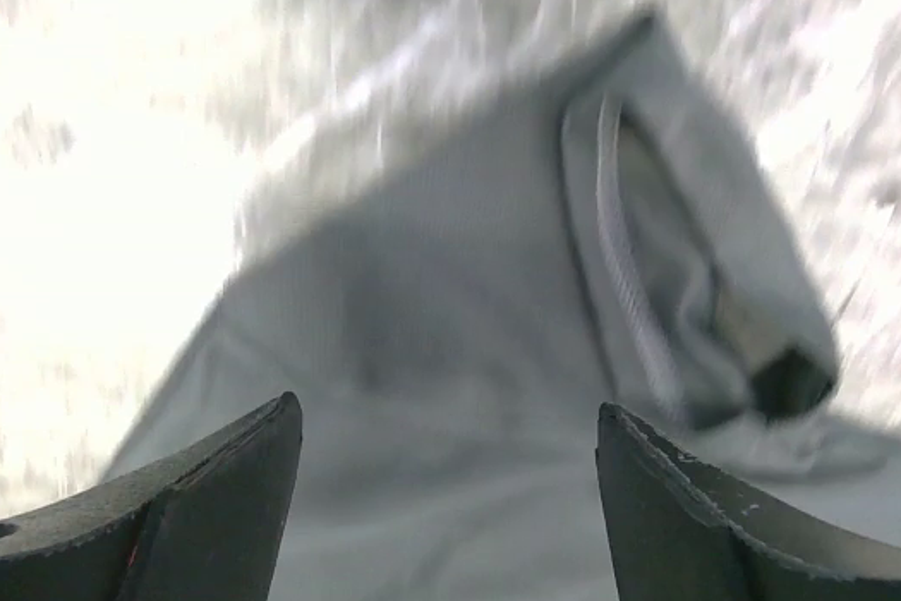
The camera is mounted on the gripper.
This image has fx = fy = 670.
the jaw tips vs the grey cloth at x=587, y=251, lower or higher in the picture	Lower.
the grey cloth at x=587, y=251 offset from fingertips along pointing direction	5.6 cm.
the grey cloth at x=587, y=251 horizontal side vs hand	Right.
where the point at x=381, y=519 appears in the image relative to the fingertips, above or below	Below.
